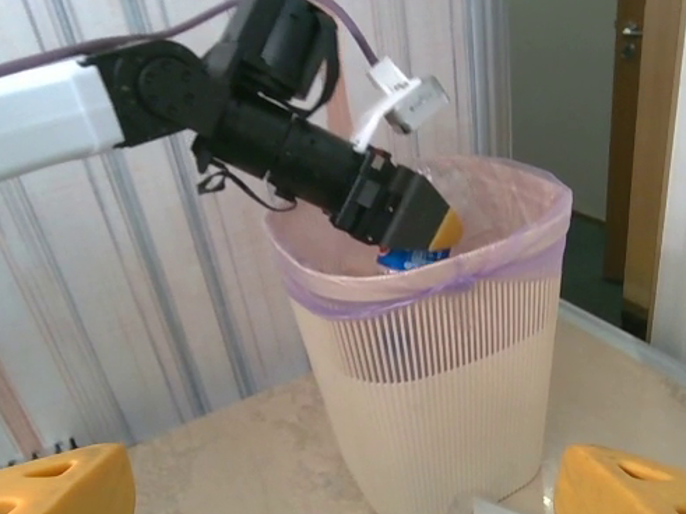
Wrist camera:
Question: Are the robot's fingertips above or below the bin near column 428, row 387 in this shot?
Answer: below

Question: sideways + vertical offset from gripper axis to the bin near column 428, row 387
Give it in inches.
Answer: right 3 in, then down 8 in

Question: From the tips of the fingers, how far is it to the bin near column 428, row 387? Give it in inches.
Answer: 15 in

